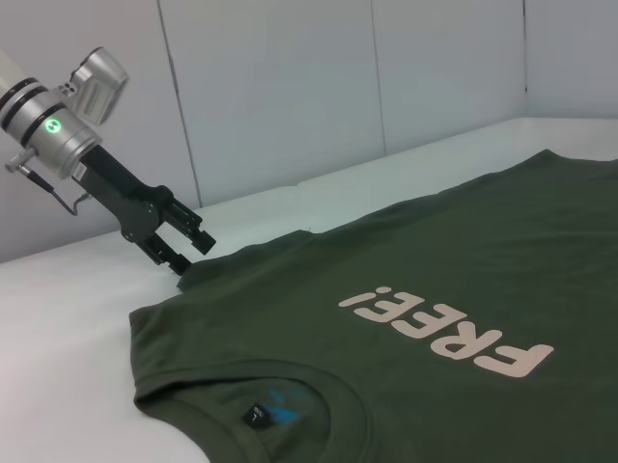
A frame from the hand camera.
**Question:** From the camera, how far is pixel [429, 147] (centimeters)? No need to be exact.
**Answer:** 114 cm

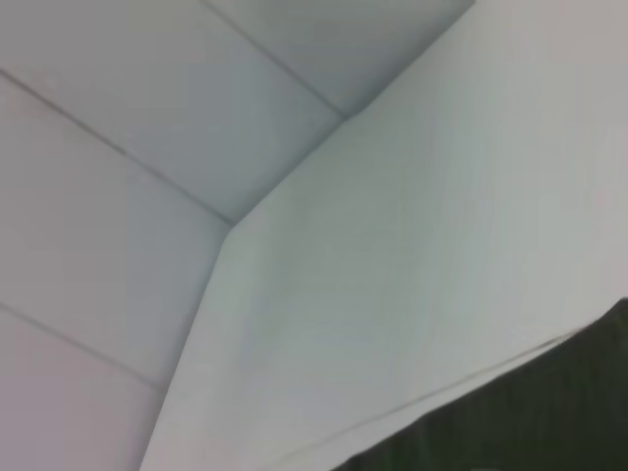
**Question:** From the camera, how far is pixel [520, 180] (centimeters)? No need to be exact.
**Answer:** 51 cm

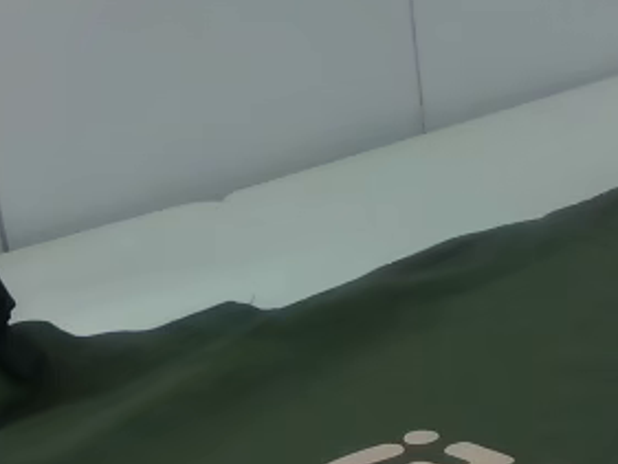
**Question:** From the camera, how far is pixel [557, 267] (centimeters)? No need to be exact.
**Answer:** 70 cm

